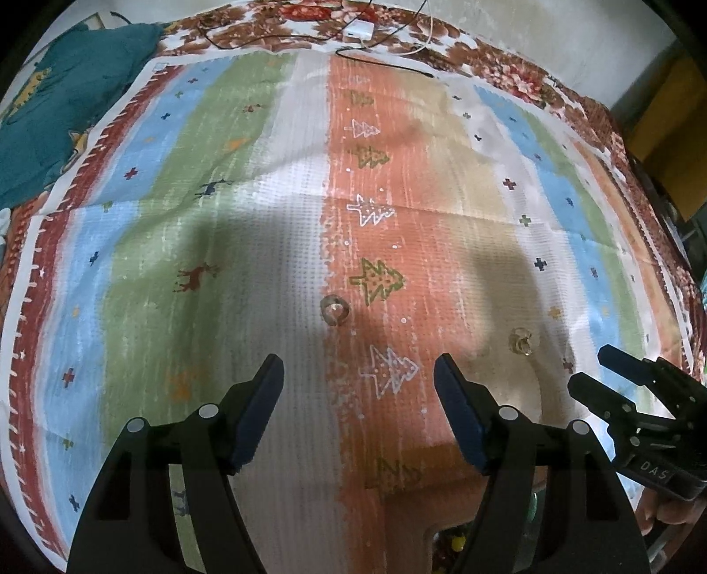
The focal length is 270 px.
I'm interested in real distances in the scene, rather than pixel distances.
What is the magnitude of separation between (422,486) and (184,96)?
54.4cm

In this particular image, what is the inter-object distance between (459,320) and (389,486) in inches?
5.48

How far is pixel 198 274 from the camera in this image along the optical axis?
18.1 centimetres

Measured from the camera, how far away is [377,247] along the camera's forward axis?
22.1cm

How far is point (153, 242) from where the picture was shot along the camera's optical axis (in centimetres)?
17.8

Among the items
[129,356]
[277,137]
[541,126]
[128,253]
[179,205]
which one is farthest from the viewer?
[541,126]

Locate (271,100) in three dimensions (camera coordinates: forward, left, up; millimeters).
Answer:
(279, 113, 252)

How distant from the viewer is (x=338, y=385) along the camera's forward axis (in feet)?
0.563

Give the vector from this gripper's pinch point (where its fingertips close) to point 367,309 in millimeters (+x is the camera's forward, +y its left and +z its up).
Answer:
(67, -7, 22)

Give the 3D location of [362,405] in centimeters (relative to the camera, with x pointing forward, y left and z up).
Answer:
(16.9, -0.3, -7.5)

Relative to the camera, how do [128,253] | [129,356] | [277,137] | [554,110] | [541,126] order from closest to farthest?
[129,356] < [128,253] < [277,137] < [541,126] < [554,110]

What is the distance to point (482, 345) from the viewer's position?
0.672 ft

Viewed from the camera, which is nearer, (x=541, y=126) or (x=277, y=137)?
(x=277, y=137)

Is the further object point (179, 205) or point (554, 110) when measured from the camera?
point (554, 110)

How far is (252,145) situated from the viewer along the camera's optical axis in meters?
0.238

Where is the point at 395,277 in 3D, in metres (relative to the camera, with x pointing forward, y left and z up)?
(0.213, -0.030, 0.011)

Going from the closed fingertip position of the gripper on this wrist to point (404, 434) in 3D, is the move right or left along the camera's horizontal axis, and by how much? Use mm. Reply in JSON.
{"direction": "right", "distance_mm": 32}

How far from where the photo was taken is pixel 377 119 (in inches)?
11.65

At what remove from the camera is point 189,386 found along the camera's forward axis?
0.487 feet

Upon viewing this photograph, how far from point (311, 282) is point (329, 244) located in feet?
0.119

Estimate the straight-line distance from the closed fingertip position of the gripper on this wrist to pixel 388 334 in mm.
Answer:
67

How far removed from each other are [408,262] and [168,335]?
0.195 metres

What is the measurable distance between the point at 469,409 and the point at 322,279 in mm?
147

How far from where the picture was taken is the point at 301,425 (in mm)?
155

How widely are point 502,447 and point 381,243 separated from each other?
7.29 inches

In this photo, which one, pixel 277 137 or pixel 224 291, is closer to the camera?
pixel 224 291

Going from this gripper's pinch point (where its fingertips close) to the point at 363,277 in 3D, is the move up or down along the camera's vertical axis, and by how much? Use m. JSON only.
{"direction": "up", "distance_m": 0.046}
